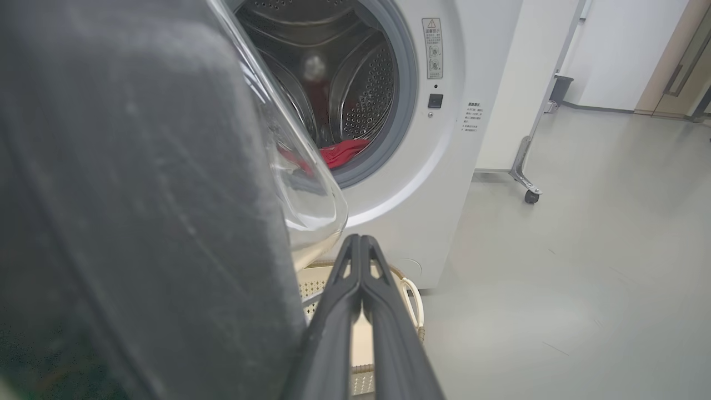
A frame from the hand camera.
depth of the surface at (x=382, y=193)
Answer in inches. About 19.2 inches
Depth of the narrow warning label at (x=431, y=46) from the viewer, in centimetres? About 37.2 centimetres
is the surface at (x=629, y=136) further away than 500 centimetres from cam No
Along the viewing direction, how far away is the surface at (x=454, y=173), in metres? About 0.464 metres
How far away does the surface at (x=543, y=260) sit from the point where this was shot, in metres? About 0.770 metres
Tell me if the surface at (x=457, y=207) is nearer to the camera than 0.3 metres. No
